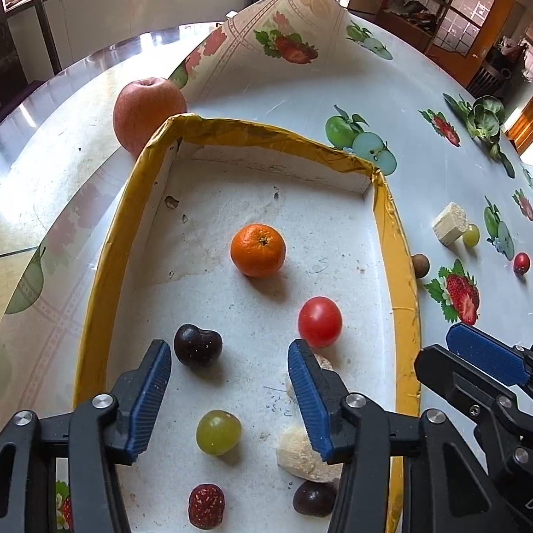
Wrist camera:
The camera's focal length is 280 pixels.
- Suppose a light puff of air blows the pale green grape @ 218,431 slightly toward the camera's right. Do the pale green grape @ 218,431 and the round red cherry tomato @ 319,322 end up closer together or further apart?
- Closer together
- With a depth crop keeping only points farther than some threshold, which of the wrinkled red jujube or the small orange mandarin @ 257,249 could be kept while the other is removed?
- The small orange mandarin
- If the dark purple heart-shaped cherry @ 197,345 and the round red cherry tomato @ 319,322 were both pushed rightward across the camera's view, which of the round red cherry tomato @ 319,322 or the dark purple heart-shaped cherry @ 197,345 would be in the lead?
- The round red cherry tomato
